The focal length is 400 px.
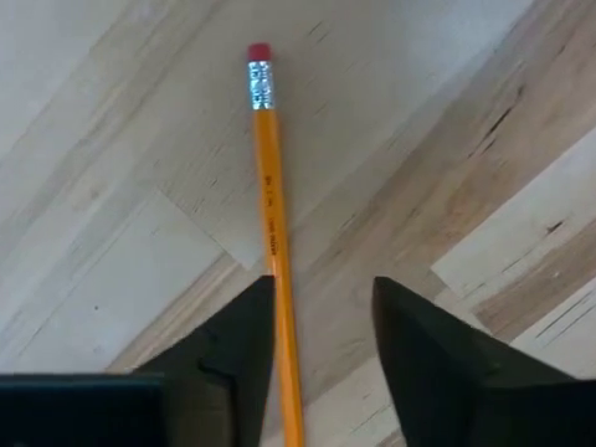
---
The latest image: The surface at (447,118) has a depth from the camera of 13.8 centimeters.
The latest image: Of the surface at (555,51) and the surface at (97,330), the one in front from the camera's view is the surface at (555,51).
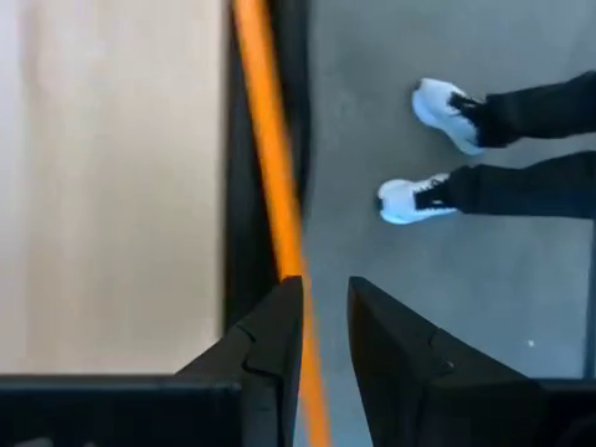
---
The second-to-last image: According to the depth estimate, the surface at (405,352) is 8.1 centimeters from the camera.
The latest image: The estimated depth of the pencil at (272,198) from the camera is 12.6 centimeters.
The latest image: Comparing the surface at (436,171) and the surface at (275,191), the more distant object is the surface at (436,171).
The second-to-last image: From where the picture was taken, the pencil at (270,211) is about 13.8 centimeters away.
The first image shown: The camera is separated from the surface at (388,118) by 13.8 centimeters.
